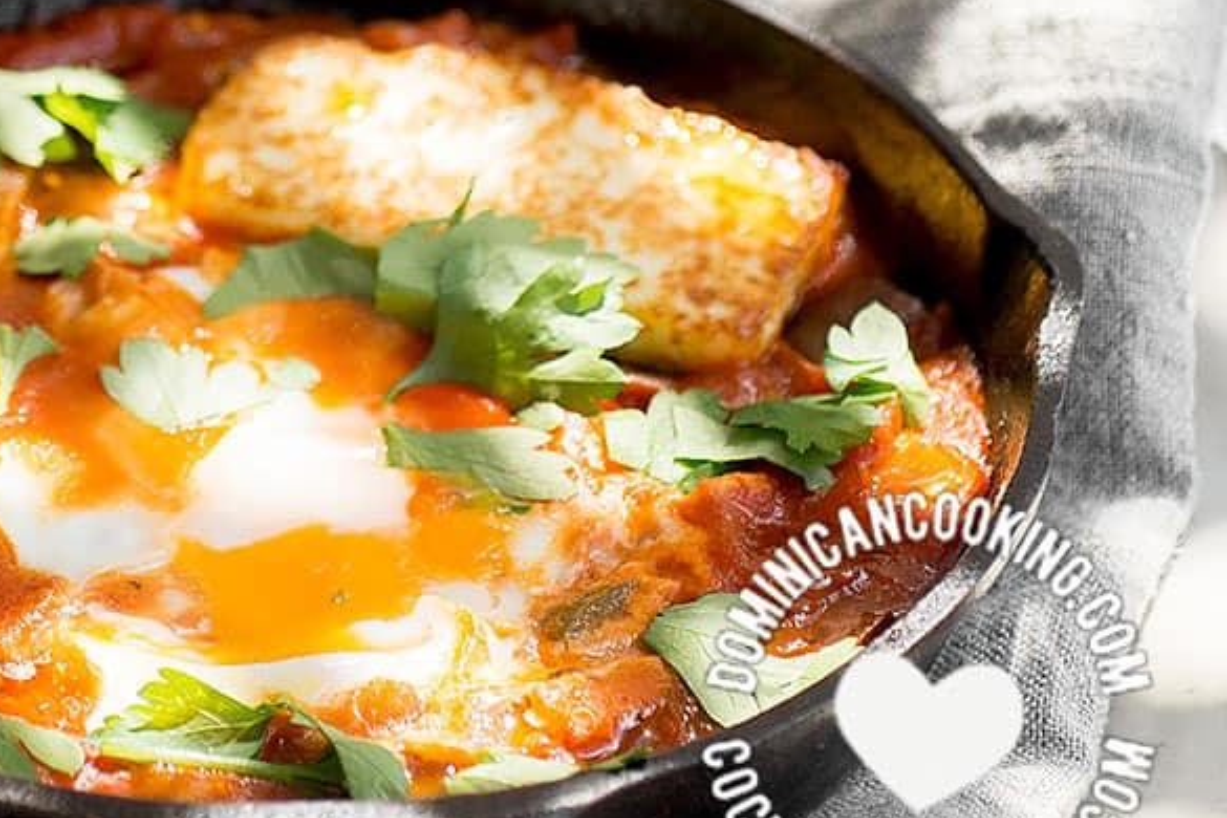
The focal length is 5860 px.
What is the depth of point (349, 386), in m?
0.657
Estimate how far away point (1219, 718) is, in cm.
62.1
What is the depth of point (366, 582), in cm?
62.7
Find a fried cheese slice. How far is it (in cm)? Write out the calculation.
Pixel: (527, 160)
Endpoints: (210, 108), (829, 244)
Size in pixels = sqrt((829 - 210)^2 + (244 - 108)^2) = 634 px
Actual size: about 7.3 cm
Distance = focal length * actual size / size in pixels = 5860 * 7.3 / 634 = 67.5 cm
